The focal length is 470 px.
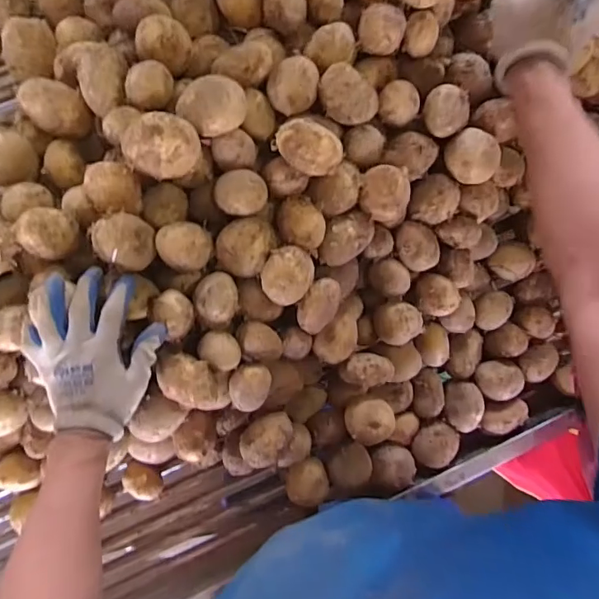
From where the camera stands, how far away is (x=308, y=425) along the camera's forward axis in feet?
2.076

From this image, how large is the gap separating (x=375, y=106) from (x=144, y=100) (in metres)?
0.252

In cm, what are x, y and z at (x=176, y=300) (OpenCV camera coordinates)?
(-13.3, 0.1, 51.3)

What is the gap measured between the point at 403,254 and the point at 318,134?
0.631 ft

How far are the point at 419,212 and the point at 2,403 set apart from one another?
1.775 ft

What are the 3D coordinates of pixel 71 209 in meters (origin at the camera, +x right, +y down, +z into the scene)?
(-0.256, -0.101, 0.531)

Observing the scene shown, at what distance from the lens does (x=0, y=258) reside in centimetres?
51.0

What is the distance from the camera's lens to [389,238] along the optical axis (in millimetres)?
599

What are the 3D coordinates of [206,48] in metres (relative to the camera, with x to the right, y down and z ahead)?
(-0.106, -0.287, 0.542)

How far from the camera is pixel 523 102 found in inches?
17.64

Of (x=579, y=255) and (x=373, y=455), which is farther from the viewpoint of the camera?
(x=373, y=455)

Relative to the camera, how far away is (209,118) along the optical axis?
1.588 ft

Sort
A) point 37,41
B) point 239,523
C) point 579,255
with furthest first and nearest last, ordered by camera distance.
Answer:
point 239,523, point 37,41, point 579,255

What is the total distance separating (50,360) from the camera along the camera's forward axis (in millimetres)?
480

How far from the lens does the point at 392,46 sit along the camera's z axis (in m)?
0.529

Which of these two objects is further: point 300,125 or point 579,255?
point 300,125

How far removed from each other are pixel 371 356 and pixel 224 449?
0.726 feet

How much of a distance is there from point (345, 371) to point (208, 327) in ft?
0.585

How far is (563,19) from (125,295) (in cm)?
49.9

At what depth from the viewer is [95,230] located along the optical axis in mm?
484

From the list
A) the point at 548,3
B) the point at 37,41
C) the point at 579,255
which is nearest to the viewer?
the point at 579,255

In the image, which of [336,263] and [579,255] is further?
[336,263]

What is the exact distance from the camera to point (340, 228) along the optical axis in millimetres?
547
